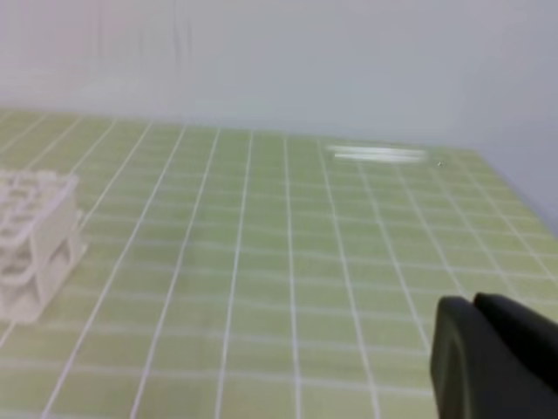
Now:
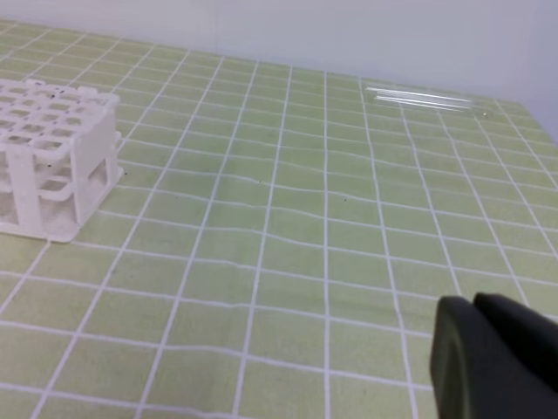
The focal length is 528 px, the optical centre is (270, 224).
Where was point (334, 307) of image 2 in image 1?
[305, 369]
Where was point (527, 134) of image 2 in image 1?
[481, 181]
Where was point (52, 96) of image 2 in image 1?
[11, 183]
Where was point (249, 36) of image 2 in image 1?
[209, 106]
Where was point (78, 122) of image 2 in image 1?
[38, 207]
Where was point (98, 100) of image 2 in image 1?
[56, 183]
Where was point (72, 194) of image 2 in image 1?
[34, 276]
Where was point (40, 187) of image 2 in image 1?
[1, 272]
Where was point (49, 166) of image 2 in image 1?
[8, 252]
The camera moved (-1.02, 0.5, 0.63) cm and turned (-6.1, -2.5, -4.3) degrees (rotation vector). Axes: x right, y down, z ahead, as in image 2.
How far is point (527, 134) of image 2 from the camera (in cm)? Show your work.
Match in image 1: (481, 181)
Lens distortion: small
Without the rotation = (481, 181) rotated by (6.1, 2.5, 4.3) degrees = (516, 140)
Disparity in x = 516 − 527 = -11 px
Pixels from centre = 516 − 270 = 246 px
Depth = (focal length × move right − pixels from centre × move ahead) / disparity = (528 × (-1.02) − 246 × 0.63) / (-11) = (-538.56 − 154.98) / (-11) = -693.54 / (-11) = 63.0 cm
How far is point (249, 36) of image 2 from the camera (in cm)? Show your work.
Match in image 1: (209, 106)
Lens distortion: small
Without the rotation = (209, 106) rotated by (6.1, 2.5, 4.3) degrees = (242, 42)
Disparity in x = 242 − 249 = -7 px, too small to triangulate
Depth ≈ 72.2 cm
